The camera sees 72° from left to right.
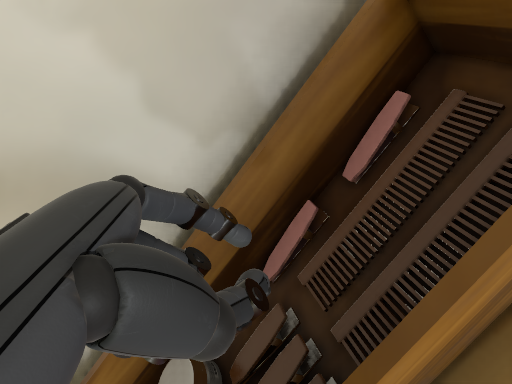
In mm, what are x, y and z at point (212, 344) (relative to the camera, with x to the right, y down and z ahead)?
(-12, 42, 97)

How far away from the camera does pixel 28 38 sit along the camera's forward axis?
0.195 meters

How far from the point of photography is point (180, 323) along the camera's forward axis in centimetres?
8.4

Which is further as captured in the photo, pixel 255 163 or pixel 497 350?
pixel 255 163

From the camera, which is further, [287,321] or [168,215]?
[287,321]

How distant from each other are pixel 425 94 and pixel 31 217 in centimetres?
22.5

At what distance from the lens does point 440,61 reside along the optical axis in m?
0.228

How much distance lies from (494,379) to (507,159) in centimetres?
9.7

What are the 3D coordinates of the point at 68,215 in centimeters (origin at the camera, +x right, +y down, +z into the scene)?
(-4.4, 0.6, 8.3)

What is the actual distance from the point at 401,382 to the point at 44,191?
0.234 metres

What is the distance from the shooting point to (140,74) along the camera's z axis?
0.733 feet

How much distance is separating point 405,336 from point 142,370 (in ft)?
0.786

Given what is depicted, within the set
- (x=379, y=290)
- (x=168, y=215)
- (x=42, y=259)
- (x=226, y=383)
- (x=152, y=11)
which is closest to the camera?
(x=42, y=259)

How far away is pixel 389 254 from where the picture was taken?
0.194m

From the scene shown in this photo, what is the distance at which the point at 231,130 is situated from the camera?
26.2 cm

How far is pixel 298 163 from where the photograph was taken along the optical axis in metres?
0.244

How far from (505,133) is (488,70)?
0.046 metres

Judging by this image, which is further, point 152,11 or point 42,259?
point 152,11

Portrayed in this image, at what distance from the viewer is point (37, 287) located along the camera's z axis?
2.48 inches

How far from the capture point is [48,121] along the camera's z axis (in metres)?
0.218

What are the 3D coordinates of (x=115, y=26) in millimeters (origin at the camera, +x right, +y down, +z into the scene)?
(-83, -97, 207)

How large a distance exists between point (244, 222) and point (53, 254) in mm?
185

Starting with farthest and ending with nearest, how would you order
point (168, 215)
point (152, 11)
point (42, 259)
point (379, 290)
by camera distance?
point (152, 11), point (379, 290), point (168, 215), point (42, 259)
